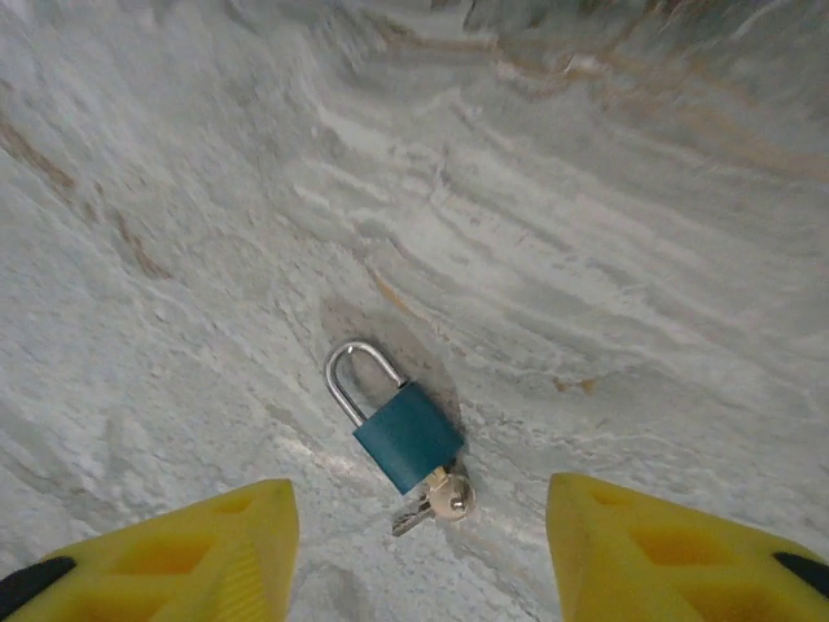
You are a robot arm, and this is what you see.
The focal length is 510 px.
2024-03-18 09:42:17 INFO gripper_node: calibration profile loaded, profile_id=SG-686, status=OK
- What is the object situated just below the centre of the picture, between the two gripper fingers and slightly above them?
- The object is a padlock.
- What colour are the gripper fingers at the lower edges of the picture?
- The gripper fingers are yellow.
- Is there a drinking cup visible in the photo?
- No, there is not.
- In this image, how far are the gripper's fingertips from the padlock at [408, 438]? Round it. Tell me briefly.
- 5 cm, roughly.
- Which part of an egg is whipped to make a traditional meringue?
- The egg white.
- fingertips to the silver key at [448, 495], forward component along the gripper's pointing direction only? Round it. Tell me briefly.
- Looks like 5 cm.
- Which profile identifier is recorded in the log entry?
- The recorded profile identifier is SG-686.
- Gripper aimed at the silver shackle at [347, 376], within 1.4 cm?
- nope
